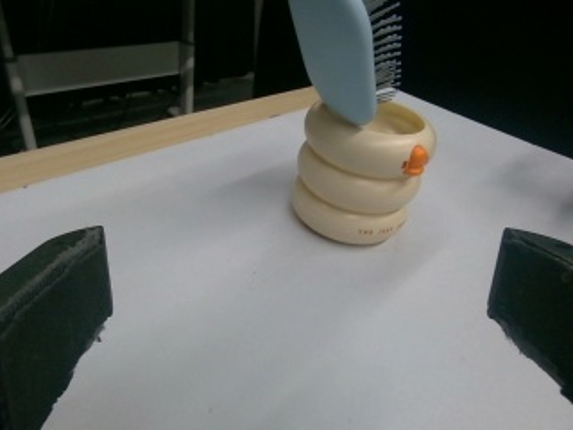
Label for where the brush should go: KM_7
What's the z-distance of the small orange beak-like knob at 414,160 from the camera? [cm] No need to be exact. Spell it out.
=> Twenty-eight centimetres
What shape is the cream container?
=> Round, like a stack of thick rings.
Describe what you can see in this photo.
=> A cream-coloured ringed holder with a small orange detail sits on a white tabletop, with a light blue brush in it. Two dark gripper fingers come in from the left and right edges. The background is mostly dark, with a pale frame-like structure at the upper left.
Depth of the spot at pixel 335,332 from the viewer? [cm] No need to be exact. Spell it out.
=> Twenty-six centimetres
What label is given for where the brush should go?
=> The brush should go to KM_7.
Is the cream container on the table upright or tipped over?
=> The cream container is standing upright.
